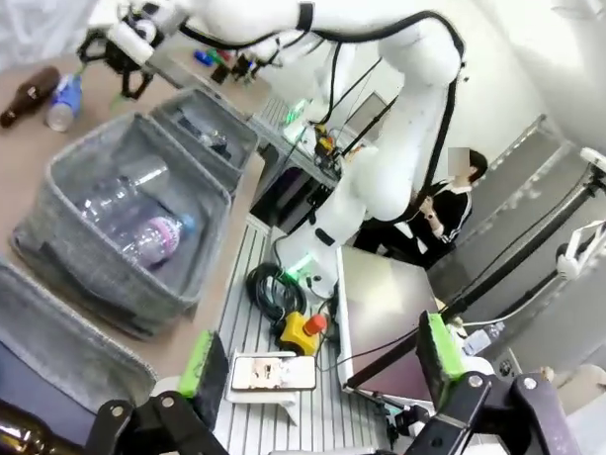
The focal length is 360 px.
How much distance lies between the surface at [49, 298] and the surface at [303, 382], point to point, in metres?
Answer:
Roughly 0.45 m
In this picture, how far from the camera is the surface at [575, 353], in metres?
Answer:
Roughly 1.93 m
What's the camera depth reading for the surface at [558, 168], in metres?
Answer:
Roughly 2.56 m
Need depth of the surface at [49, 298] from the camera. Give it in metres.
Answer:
Roughly 0.25 m
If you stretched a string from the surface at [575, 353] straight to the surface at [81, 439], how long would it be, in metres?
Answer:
Roughly 2.84 m
